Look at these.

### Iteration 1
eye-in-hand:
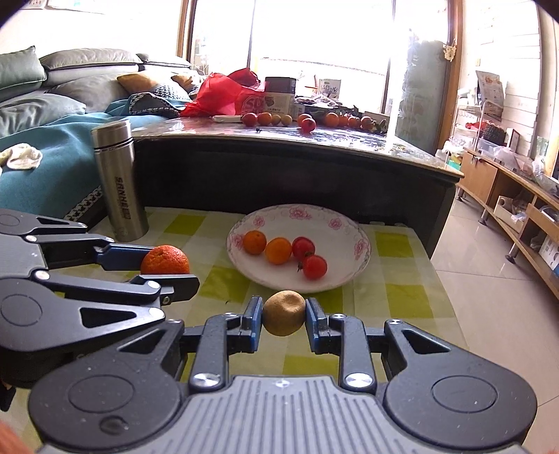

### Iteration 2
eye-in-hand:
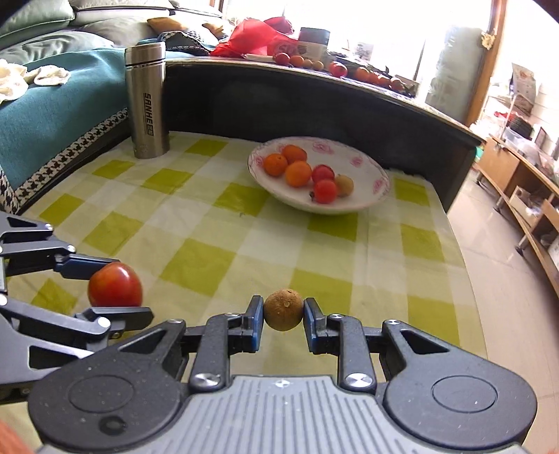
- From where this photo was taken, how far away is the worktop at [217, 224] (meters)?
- Around 0.275 m.
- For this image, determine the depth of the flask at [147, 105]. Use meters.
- It's about 0.308 m away.
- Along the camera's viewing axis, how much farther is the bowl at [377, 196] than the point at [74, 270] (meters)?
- Roughly 0.163 m.
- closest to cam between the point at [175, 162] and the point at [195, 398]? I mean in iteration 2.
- Pretty sure it's the point at [195, 398].
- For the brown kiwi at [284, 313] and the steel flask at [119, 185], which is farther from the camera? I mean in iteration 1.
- That's the steel flask.
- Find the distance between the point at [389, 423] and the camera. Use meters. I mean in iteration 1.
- 0.041 m, roughly.
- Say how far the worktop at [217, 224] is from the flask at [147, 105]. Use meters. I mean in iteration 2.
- The distance is about 0.225 m.
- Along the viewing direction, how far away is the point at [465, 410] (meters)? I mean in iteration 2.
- Around 0.038 m.
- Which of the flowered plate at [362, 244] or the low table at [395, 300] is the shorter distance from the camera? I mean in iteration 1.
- The low table sits closer.
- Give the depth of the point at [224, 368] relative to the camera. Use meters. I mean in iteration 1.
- Close to 0.063 m.
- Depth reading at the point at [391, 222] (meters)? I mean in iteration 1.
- Roughly 0.425 m.
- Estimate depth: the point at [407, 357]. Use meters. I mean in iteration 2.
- I'd say 0.063 m.
